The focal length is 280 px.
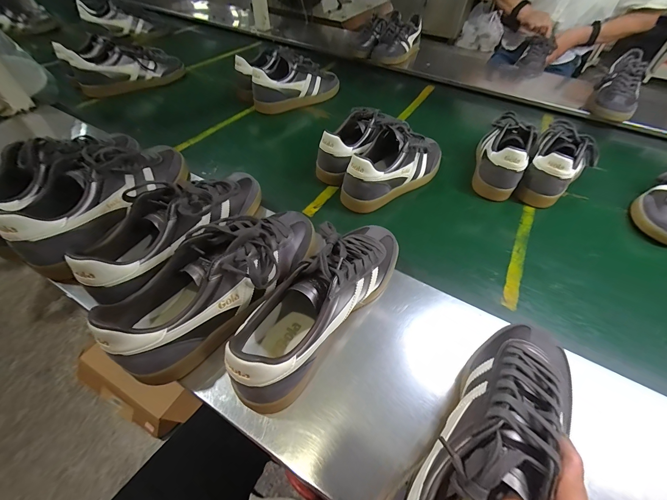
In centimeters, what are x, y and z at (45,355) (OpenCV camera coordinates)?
(-104.9, 38.6, 103.8)

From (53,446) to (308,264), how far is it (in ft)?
3.829

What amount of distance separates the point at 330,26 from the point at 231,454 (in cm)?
163.8

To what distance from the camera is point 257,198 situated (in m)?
0.474

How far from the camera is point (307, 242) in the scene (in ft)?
1.323

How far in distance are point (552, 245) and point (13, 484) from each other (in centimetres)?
149.6

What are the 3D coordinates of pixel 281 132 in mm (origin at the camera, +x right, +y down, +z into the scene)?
(-151, -341, 824)

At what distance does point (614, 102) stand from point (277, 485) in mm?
1369

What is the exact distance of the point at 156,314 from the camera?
12.52 inches

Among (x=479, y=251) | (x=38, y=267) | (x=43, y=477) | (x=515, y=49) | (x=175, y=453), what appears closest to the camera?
(x=38, y=267)

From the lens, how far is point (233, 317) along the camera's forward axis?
327 mm

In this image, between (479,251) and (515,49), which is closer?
(479,251)

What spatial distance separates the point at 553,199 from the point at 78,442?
142.0 cm

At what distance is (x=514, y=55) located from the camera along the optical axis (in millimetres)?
1136

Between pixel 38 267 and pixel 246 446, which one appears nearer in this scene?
pixel 38 267

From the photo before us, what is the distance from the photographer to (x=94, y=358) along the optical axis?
0.923 m

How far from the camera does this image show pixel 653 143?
0.759m

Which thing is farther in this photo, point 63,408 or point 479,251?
point 63,408

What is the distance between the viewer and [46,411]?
91.6 centimetres

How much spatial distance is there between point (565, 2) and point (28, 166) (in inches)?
62.83

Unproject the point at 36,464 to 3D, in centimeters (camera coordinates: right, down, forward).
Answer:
(-87.8, 63.5, 84.2)

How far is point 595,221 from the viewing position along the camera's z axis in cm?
55.1

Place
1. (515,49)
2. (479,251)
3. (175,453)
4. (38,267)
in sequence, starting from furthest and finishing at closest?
(515,49)
(479,251)
(175,453)
(38,267)
